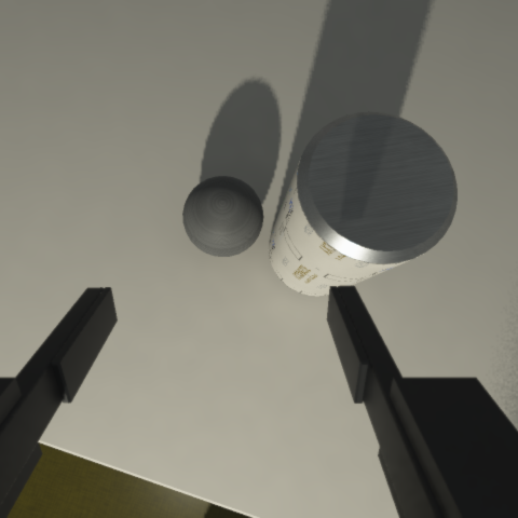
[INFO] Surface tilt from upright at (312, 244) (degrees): 0
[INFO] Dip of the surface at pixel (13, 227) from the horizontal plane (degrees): 0
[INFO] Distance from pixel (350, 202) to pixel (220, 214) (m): 0.090
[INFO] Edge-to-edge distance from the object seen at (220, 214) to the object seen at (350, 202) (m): 0.007
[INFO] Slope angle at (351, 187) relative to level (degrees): 0
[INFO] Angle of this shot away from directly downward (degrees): 13
